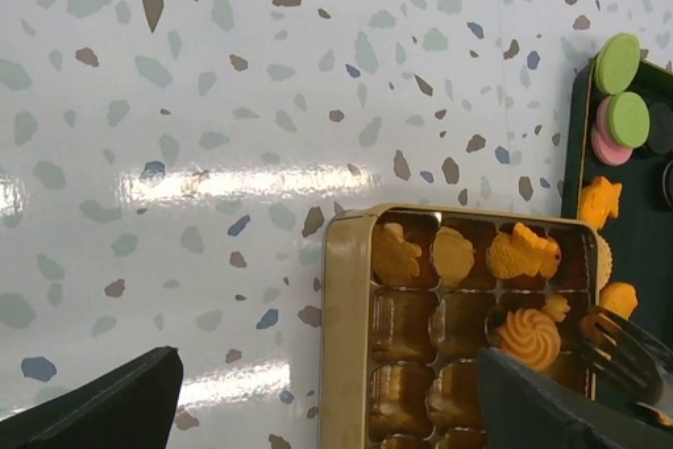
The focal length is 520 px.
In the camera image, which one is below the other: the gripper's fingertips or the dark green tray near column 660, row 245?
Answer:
the gripper's fingertips
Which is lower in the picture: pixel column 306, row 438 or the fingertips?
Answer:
pixel column 306, row 438
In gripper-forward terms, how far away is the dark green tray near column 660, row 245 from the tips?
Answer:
about 24.5 centimetres
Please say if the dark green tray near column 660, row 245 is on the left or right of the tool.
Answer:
right
